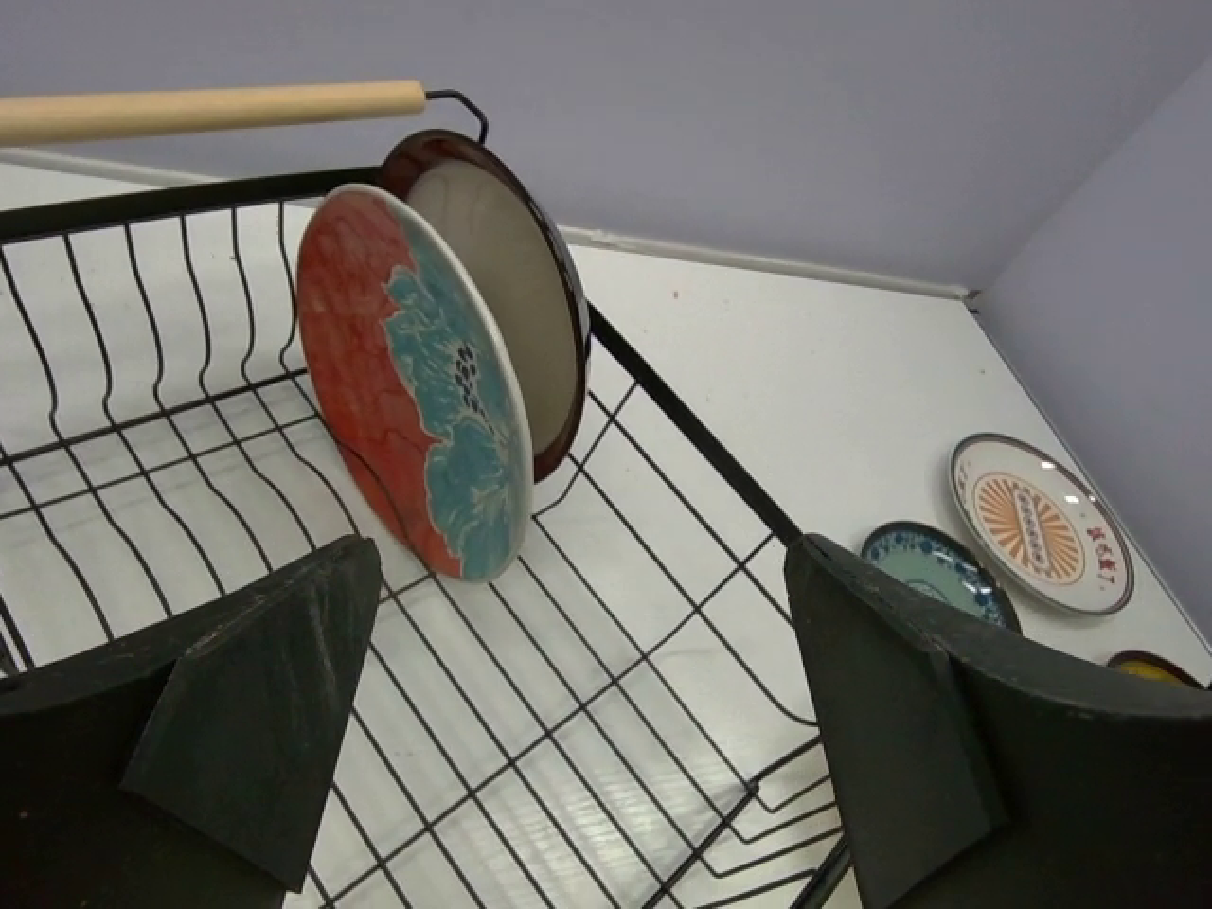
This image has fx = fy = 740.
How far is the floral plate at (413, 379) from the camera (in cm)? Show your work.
Physical size ≈ 20.6 cm
Edge pixels: (337, 190), (493, 579)
Size in pixels = √((493 - 337)² + (579 - 190)²) = 419 px
Depth = focal length · physical size / size in pixels = 740 · 20.6 / 419 = 36.4 cm
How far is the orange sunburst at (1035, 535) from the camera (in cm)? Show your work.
Physical size ≈ 12.2 cm
Edge pixels: (979, 479), (1078, 578)
Size in pixels = √((1078 - 979)² + (578 - 479)²) = 140 px
Depth = focal length · physical size / size in pixels = 740 · 12.2 / 140 = 64.5 cm
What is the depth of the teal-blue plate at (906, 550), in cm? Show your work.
Physical size ≈ 13.0 cm
Edge pixels: (873, 532), (1010, 601)
Size in pixels = √((1010 - 873)² + (601 - 532)²) = 153 px
Depth = focal length · physical size / size in pixels = 740 · 13.0 / 153 = 62.9 cm
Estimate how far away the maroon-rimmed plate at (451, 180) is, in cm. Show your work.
Physical size ≈ 16.5 cm
Edge pixels: (429, 132), (581, 420)
Size in pixels = √((581 - 429)² + (420 - 132)²) = 326 px
Depth = focal length · physical size / size in pixels = 740 · 16.5 / 326 = 37.5 cm
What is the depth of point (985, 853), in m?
0.07
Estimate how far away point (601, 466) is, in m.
0.56
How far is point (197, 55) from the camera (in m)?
0.53
